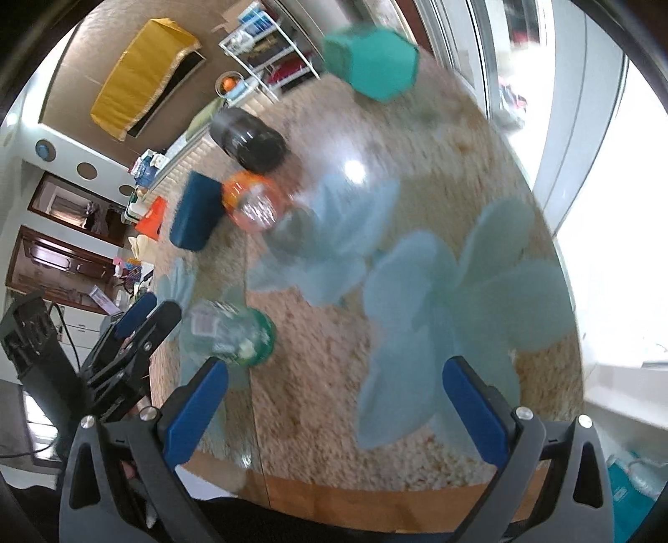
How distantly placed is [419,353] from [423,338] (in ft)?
0.039

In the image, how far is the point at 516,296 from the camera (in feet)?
0.536

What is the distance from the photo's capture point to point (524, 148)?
0.785 m

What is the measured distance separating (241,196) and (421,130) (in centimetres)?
20.6

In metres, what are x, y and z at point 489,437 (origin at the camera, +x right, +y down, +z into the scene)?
(0.051, 0.051, 0.063)

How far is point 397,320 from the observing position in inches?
8.09

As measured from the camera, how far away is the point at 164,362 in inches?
14.44

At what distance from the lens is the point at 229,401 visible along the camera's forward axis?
0.892 ft

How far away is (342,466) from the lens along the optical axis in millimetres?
193

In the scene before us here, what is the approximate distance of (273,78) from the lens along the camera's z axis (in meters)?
1.206

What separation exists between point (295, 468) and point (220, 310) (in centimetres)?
17.8

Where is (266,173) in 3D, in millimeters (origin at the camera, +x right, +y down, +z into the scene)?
(-94, -147, 310)

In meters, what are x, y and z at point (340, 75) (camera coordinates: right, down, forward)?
(0.005, -0.255, 0.236)

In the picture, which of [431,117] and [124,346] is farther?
[431,117]

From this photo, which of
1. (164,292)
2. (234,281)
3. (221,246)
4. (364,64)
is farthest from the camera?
(164,292)

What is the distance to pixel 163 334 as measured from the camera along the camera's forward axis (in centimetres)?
14.1

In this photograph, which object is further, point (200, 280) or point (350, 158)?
point (200, 280)

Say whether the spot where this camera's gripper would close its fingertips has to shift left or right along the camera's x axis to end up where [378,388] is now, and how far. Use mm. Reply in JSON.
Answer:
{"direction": "right", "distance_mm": 33}

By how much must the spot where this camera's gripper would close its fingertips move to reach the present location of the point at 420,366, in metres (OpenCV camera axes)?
(0.065, 0.028, 0.059)

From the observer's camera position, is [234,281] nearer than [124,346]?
No

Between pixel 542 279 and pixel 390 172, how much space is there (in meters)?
0.175

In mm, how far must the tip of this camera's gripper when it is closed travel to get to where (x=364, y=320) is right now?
92

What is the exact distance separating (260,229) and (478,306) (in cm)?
24.0

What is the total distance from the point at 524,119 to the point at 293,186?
1210 mm

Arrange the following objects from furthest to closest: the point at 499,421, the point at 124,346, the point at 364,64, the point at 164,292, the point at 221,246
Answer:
the point at 164,292
the point at 221,246
the point at 364,64
the point at 124,346
the point at 499,421

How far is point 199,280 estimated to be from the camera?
1.155ft

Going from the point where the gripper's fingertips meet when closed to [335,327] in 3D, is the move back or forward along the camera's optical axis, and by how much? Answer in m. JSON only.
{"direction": "forward", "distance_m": 0.101}
